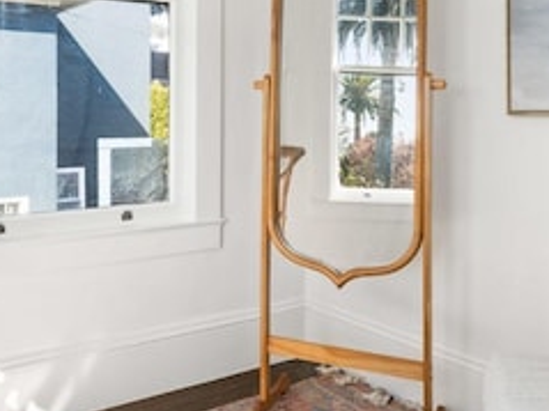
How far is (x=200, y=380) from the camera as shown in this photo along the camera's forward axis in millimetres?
2700

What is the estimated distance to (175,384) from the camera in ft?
8.61

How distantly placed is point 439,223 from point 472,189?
0.61ft

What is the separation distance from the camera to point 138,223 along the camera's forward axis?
252 cm

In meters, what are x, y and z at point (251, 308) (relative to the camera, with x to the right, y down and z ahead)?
(-0.12, 0.43, 2.84)

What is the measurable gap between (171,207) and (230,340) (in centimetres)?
62

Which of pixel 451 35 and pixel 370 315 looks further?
pixel 370 315

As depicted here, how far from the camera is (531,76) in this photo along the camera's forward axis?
2120 mm

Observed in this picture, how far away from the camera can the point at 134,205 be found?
253 centimetres

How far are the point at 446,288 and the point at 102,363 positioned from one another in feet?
4.27

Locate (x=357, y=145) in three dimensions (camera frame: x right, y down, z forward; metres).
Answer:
(0.28, -0.22, 2.30)

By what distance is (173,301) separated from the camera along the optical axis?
2.60 m

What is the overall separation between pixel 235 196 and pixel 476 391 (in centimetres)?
113

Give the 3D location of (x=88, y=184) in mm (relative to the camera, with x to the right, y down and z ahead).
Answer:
(-727, -84, 2392)

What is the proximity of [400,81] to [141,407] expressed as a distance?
1529 millimetres

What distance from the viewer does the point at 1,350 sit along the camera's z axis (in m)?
2.16

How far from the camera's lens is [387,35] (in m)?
2.20

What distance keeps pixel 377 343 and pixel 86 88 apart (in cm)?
154

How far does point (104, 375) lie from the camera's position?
242 cm

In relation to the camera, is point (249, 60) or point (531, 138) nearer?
point (531, 138)
